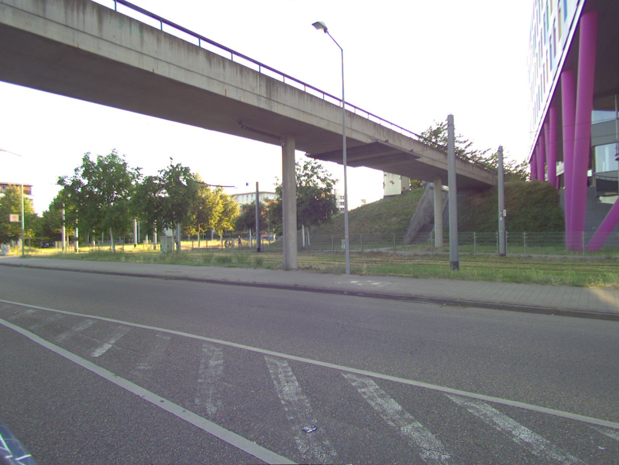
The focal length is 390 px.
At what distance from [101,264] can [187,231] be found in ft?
105

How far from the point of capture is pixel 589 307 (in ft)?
25.9

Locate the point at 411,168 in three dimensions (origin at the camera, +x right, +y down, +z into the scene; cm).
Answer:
(713, -434, 2715)

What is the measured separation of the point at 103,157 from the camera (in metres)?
27.1

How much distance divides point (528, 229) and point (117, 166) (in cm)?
3200

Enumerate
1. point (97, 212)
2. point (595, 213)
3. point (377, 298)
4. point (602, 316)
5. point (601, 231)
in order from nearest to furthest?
1. point (602, 316)
2. point (377, 298)
3. point (601, 231)
4. point (97, 212)
5. point (595, 213)

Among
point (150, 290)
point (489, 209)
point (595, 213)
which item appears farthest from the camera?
point (489, 209)

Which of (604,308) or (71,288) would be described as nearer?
(604,308)

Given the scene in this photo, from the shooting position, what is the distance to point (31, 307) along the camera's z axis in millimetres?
8337

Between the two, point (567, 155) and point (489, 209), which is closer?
point (567, 155)

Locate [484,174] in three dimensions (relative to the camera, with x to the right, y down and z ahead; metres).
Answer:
(16.19, -5.22, 36.34)

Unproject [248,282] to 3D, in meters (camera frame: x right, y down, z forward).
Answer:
(-2.04, 1.64, 12.91)

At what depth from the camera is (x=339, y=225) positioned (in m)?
44.7

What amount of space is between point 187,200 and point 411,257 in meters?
14.5

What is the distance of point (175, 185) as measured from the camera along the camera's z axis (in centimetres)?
2462

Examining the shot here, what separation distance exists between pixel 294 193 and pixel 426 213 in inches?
1130

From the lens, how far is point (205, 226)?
55.6m

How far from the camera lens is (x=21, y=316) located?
7.44 meters

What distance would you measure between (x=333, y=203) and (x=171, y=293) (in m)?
24.0

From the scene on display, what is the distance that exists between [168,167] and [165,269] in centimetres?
1204

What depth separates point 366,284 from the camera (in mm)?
11951

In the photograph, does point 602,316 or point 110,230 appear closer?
point 602,316

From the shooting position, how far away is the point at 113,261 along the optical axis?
923 inches
